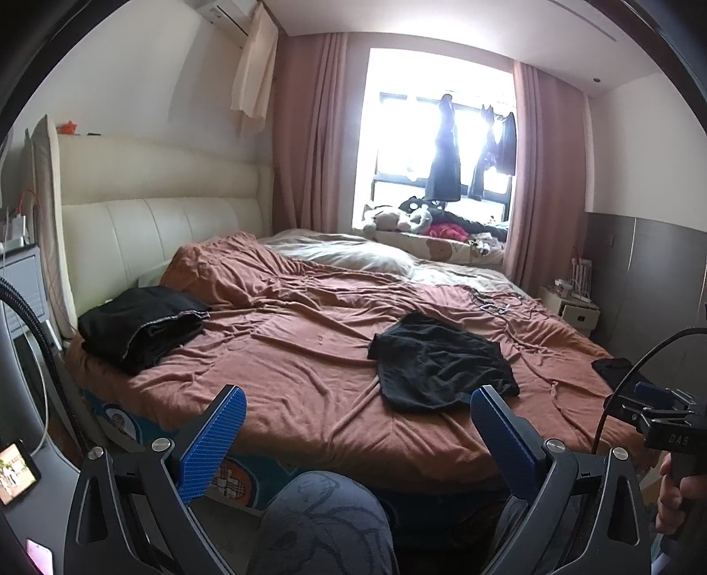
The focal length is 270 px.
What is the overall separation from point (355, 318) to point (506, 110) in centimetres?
243.6

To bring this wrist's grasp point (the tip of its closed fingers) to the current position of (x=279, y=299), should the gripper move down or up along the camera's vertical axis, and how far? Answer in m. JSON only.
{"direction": "up", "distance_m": 0.060}

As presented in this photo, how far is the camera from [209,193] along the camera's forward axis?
4.027 feet

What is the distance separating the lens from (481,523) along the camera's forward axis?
12.83 inches

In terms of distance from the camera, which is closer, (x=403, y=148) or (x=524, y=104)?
(x=524, y=104)

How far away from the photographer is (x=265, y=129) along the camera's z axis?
5.301 feet

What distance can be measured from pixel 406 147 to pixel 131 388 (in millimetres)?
2680

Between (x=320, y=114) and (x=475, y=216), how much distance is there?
5.676 feet

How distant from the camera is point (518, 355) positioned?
67.4 centimetres

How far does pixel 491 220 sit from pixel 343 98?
1825mm

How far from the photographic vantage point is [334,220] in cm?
191.9

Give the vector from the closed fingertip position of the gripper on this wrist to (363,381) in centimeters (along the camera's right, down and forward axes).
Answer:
(2.0, 11.6, 40.5)

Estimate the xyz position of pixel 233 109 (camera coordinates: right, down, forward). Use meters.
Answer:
(-0.671, -1.094, 1.102)

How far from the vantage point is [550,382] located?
1.743ft

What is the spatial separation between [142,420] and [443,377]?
2.103 ft

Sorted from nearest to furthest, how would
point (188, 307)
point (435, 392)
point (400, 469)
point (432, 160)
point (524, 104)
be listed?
point (400, 469) → point (435, 392) → point (188, 307) → point (524, 104) → point (432, 160)

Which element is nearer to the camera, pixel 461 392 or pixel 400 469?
pixel 400 469

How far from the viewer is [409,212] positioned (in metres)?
2.439

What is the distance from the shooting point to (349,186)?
1.834 metres

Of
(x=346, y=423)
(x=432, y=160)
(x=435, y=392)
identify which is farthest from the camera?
(x=432, y=160)

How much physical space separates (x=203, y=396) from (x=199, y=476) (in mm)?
413

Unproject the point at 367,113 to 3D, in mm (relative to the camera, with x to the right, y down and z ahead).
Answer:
(109, -1533, 1760)

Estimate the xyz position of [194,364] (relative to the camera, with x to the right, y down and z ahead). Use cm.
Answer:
(-34.3, 12.5, 50.2)

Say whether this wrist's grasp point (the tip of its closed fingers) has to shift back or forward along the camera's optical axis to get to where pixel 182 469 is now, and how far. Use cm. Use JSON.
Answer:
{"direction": "back", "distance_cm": 7.1}

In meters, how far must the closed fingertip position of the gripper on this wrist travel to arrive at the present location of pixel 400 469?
0.305

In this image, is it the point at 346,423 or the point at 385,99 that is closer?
the point at 346,423

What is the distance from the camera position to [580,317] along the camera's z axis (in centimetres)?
139.7
